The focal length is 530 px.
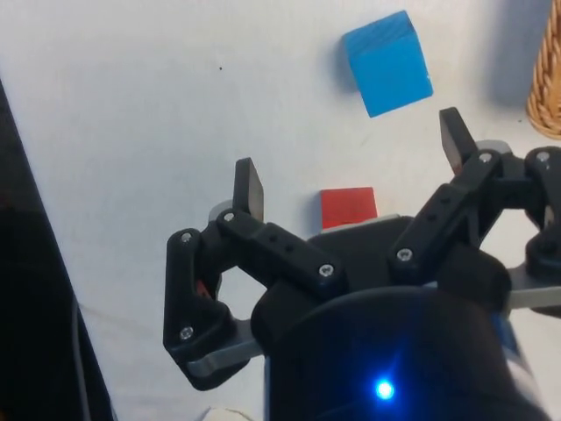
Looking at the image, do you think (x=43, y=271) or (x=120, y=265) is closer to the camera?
(x=120, y=265)

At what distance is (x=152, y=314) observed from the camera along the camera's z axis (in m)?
0.628

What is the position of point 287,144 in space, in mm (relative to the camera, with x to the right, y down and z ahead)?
(5, -68, 476)

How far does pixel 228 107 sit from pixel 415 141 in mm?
167

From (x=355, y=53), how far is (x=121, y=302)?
1.308 feet

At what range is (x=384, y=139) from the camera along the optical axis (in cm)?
47.0

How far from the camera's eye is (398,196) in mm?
508

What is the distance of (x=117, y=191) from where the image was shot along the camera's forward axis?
51.7cm

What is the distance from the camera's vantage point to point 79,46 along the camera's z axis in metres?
0.429

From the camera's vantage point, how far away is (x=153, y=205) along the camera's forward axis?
1.727 feet

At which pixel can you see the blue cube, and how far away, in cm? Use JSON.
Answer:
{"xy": [387, 61], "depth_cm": 37.3}

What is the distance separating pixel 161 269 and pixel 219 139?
0.593 feet

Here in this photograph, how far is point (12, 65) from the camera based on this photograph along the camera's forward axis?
0.441m

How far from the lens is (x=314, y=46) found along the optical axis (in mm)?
421

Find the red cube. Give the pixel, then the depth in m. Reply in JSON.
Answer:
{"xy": [348, 210], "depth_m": 0.479}

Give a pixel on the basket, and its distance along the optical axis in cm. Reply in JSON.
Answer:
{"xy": [545, 83], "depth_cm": 37.2}

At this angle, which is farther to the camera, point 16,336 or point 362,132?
point 16,336

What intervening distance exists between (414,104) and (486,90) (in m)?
0.057

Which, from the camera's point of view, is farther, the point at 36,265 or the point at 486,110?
the point at 36,265

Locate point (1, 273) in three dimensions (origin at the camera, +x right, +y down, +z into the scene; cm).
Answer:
(-79.5, 15.1, 152.2)
